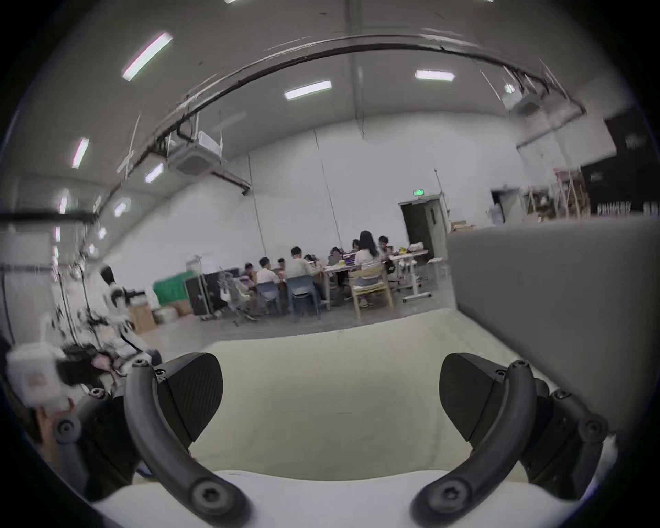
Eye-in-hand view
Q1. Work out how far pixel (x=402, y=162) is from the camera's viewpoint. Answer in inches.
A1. ~209.9 in.

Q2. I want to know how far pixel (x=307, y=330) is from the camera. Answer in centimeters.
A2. ~287.9 cm.

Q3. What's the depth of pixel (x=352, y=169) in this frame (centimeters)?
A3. ~563.3 cm.

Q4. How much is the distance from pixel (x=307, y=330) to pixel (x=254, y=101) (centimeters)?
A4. ~539.8 cm.

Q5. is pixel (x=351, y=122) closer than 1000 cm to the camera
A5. Yes.

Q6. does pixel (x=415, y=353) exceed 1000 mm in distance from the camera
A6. No.

